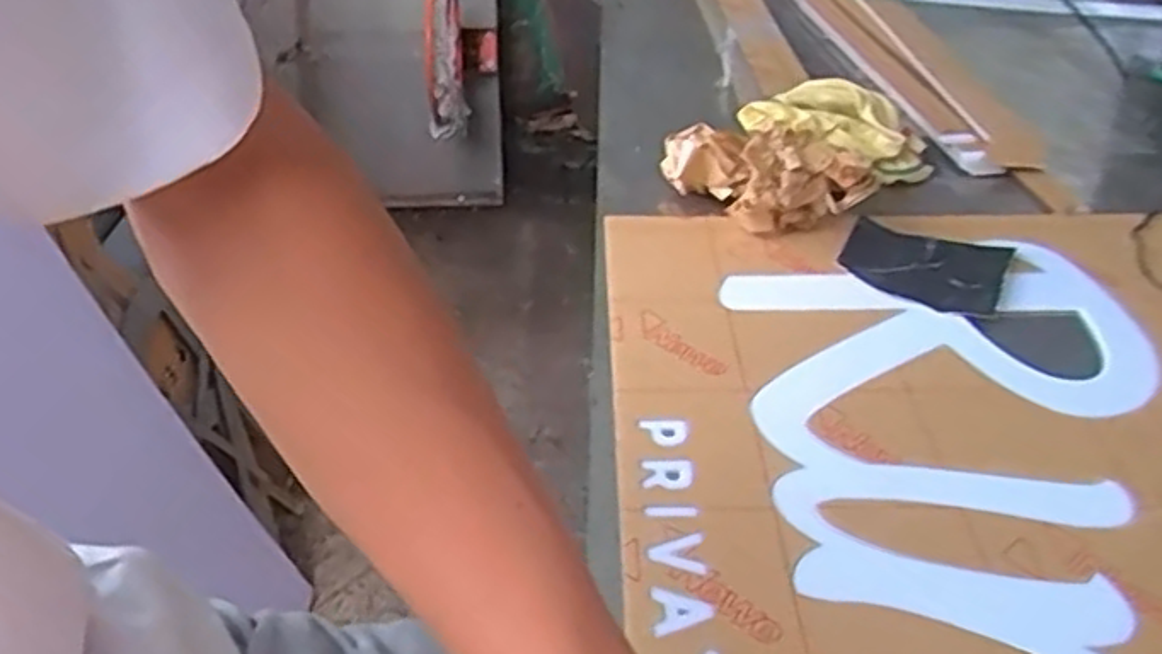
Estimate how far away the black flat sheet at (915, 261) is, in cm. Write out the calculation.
Edges: (840, 252), (1002, 286)
Real size: about 12.3 cm
Size in pixels = sqrt((1002 - 840)^2 + (286 - 252)^2) = 166 px
Focal length: about 970 px
Distance from the camera = focal length * real size / size in pixels = 970 * 12.3 / 166 = 71.9 cm
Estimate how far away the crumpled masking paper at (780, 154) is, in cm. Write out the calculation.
Edges: (678, 193), (895, 107)
Real size: about 19.8 cm
Size in pixels = sqrt((895 - 678)^2 + (193 - 107)^2) = 233 px
Distance from the camera = focal length * real size / size in pixels = 970 * 19.8 / 233 = 82.4 cm
